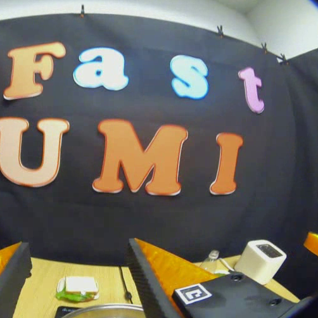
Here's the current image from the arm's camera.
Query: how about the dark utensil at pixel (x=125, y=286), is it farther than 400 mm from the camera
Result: Yes.
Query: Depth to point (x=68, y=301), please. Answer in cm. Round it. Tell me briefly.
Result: In camera coordinates, point (x=68, y=301) has a depth of 53 cm.
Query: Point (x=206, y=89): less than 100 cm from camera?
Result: Yes.
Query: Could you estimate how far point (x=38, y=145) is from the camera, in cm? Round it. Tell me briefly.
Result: From where the picture was taken, point (x=38, y=145) is about 66 cm away.
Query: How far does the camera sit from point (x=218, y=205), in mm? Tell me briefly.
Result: Point (x=218, y=205) is at a depth of 857 mm.
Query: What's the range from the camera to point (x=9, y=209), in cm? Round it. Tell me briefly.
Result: Point (x=9, y=209) sits 66 cm from the camera.
